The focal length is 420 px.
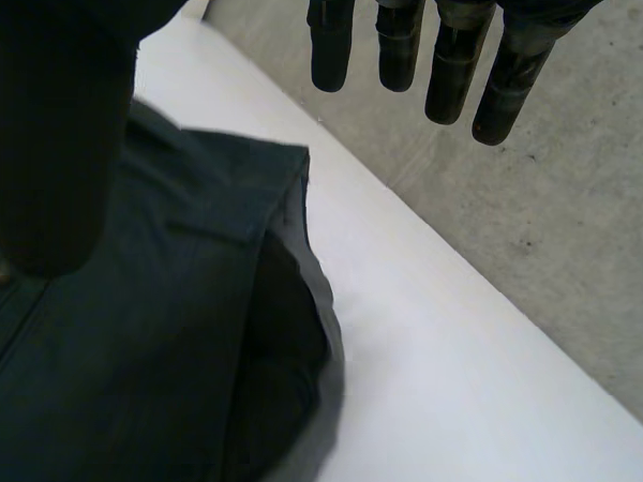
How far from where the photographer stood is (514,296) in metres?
0.60

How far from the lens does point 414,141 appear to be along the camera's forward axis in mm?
663

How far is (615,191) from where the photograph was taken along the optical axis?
0.52 m

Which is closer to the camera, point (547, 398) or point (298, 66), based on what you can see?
point (547, 398)

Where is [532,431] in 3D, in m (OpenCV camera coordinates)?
(0.201, 0.181, 0.404)

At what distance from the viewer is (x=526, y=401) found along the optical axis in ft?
1.44

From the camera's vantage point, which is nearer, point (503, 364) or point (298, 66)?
point (503, 364)

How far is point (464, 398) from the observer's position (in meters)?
0.39

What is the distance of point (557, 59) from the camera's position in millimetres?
532

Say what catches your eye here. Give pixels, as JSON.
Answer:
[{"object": "shorts", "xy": [136, 348]}]

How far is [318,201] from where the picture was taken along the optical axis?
546mm

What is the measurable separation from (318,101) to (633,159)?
0.48 meters

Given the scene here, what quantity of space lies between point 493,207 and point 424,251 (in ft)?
0.40

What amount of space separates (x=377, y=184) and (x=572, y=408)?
39.4 cm

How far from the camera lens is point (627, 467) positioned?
0.44 m

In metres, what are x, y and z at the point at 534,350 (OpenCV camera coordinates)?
(0.265, 0.137, 0.528)

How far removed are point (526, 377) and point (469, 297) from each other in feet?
0.38

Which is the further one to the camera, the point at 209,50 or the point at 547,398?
the point at 209,50
